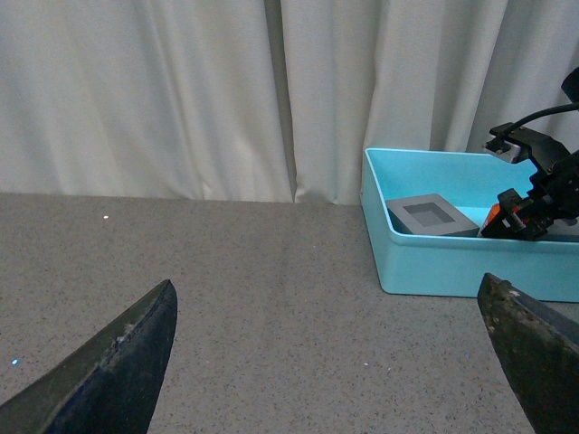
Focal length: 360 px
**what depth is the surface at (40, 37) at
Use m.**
About 0.512 m

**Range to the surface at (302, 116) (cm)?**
About 53.9 cm

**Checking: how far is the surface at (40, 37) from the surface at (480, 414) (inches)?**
About 28.3 in

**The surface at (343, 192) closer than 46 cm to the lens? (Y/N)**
N

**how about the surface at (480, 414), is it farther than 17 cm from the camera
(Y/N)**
Y

